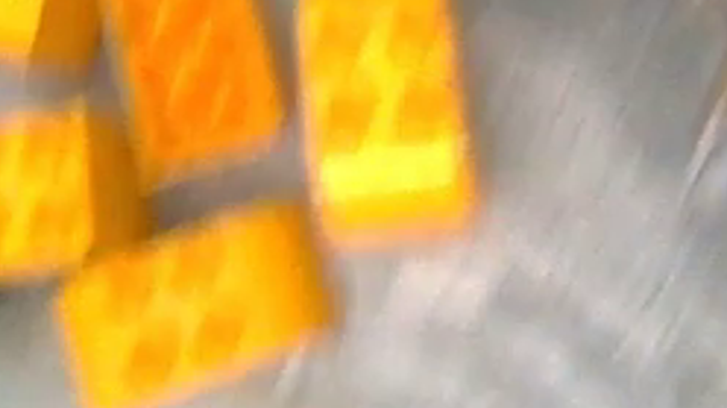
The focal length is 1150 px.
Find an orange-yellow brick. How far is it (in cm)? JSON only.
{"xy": [183, 312], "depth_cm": 25.3}
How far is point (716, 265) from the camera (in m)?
0.263
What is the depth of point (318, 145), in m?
0.238
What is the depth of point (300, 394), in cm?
26.7
